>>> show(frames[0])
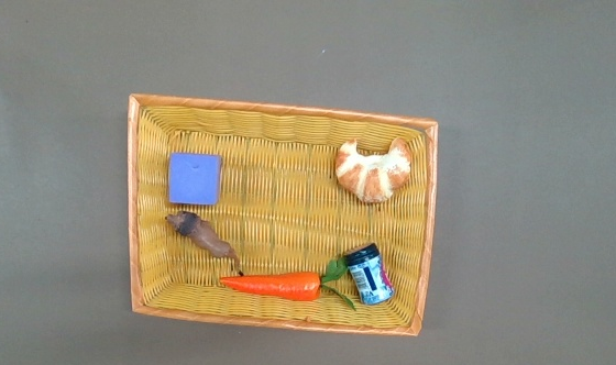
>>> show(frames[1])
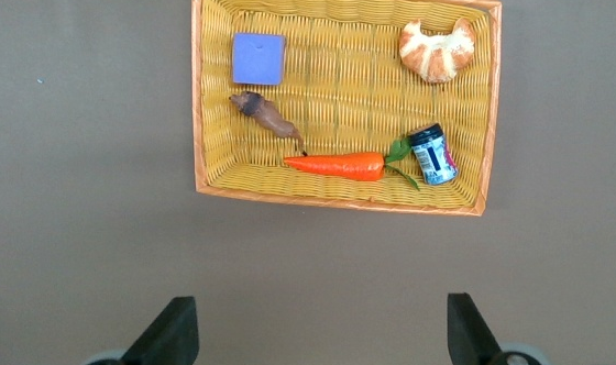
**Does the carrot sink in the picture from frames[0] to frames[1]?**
no

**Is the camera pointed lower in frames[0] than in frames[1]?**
no

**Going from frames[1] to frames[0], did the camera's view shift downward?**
no

